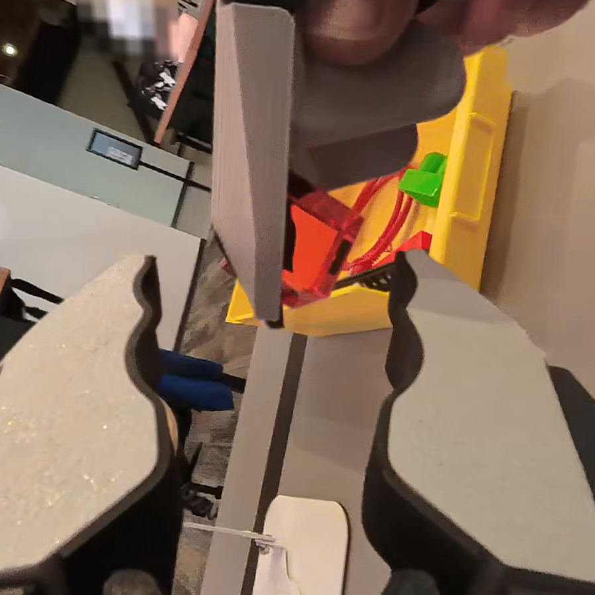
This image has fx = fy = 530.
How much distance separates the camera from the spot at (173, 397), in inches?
78.6 in.
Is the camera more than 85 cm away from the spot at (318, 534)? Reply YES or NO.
NO.
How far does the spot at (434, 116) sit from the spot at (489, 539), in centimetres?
9.4 cm.
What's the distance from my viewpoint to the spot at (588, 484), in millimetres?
72 mm.
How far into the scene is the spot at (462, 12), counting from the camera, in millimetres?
157 mm.
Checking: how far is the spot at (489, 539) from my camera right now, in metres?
0.064 m.
